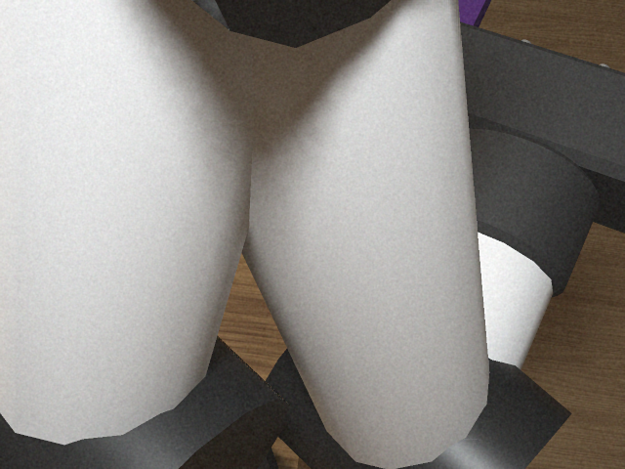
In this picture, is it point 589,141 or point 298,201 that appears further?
point 589,141

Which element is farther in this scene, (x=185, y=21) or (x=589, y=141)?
(x=589, y=141)

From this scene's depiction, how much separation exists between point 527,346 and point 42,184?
0.242 m

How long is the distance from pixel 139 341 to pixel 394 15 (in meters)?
0.096

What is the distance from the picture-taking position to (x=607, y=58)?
155.1cm

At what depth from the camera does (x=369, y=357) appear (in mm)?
255

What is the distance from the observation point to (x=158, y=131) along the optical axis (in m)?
0.163

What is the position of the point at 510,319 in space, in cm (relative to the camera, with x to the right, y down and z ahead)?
(7.5, 3.2, 35.4)

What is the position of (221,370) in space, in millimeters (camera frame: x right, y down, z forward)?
(-26, 39, 265)

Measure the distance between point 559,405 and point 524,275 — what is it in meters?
0.050

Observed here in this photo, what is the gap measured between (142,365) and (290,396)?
0.132 meters

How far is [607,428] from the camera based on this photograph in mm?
1275

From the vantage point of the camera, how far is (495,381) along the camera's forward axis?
339mm

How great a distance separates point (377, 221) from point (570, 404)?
1164 millimetres

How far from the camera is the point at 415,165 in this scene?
19.5cm

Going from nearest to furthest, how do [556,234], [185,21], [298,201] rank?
[185,21] < [298,201] < [556,234]

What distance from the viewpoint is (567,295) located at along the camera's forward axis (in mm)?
1362

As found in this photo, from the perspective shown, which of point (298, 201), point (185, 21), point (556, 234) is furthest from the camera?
point (556, 234)

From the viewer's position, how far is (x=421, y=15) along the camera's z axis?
0.551 ft

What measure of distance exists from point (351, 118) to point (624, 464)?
120.0 centimetres

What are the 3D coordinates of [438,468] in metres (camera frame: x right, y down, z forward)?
(0.044, 0.081, 0.323)

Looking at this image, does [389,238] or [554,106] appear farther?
[554,106]

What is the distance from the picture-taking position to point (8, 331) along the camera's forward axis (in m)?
0.219
